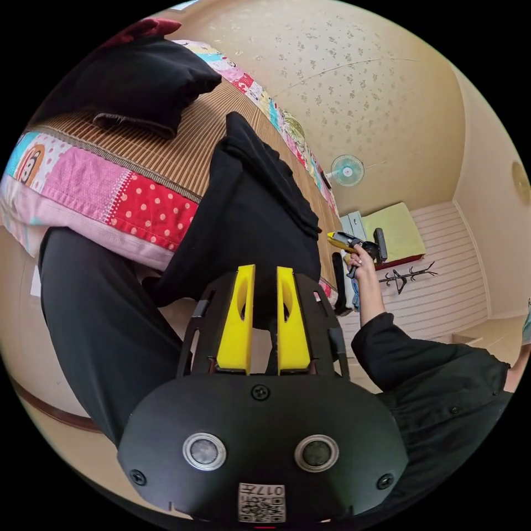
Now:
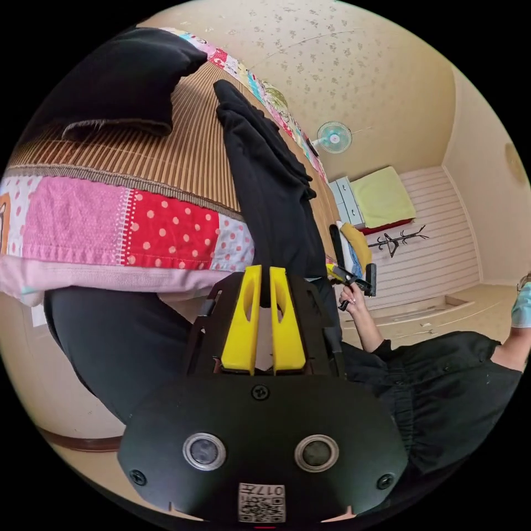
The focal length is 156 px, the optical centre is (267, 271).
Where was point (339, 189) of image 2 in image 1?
[350, 223]
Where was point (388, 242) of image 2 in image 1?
[396, 278]
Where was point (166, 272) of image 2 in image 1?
[138, 241]
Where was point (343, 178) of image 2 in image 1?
[355, 212]
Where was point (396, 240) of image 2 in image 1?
[404, 277]
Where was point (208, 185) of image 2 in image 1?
[196, 182]
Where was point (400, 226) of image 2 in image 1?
[409, 263]
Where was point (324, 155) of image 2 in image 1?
[337, 188]
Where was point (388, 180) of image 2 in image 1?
[398, 216]
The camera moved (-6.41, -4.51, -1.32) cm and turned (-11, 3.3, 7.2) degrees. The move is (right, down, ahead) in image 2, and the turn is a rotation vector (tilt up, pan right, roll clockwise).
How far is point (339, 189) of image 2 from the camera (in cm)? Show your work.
Same point in image 1: (350, 223)
Lens distortion: too large to triangulate
Depth by eye ≈ 219.3 cm
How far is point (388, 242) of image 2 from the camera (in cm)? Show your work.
Same point in image 1: (396, 278)
Lens distortion: too large to triangulate
Depth by eye ≈ 205.1 cm
